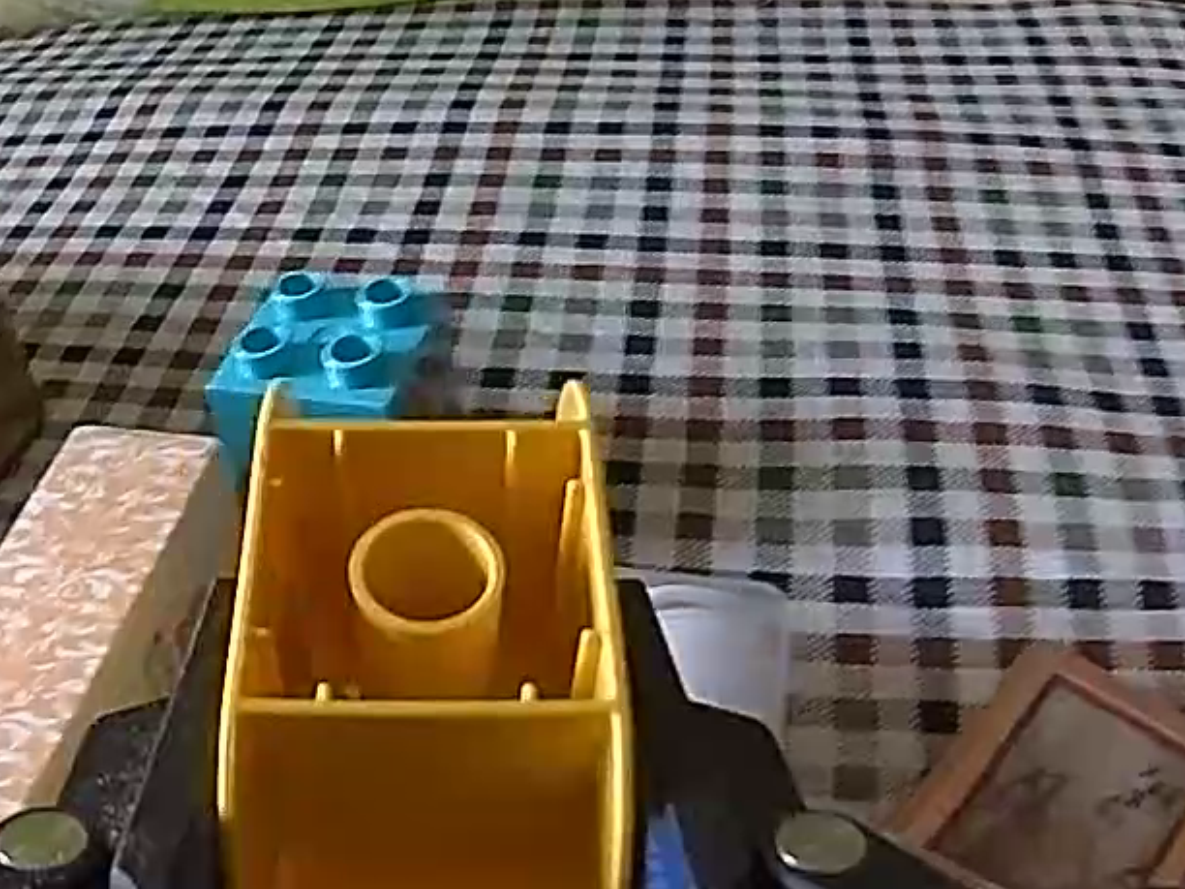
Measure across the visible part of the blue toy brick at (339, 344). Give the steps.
True span ≈ 4.0 cm
Opposite edges: (210, 403), (434, 302)
Span in pixels = √((434 − 210)² + (403 − 302)²) = 246 px
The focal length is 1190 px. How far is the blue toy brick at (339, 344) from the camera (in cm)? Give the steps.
Distance = focal length × true span ÷ span in pixels = 1190 × 4.0 ÷ 246 = 19.3 cm
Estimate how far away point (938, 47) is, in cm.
32.0
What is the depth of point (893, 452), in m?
0.201
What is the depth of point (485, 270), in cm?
26.6
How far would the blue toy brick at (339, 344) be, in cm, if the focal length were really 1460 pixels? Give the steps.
Distance = focal length × true span ÷ span in pixels = 1460 × 4.0 ÷ 246 = 23.7 cm
